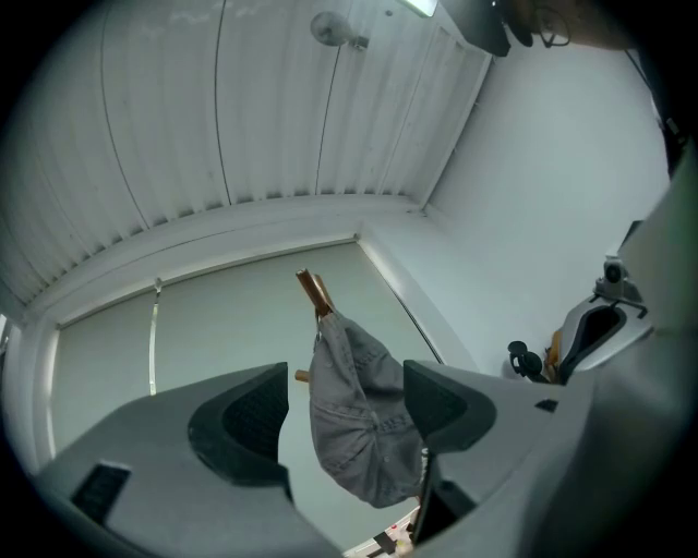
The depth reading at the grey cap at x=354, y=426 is 10.9 cm.
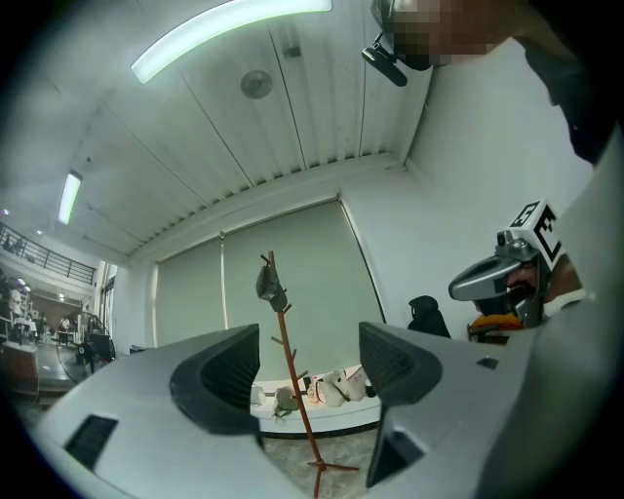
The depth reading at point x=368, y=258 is 152.5 cm.
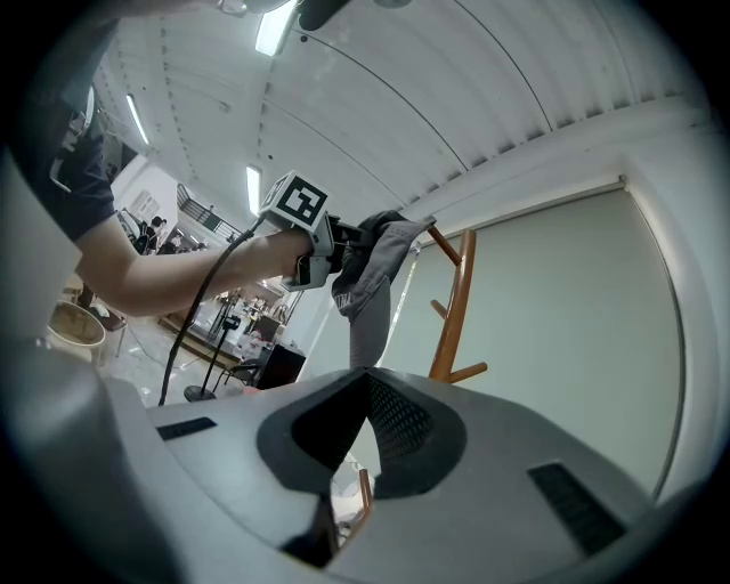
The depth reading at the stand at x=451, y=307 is 29.0 cm.
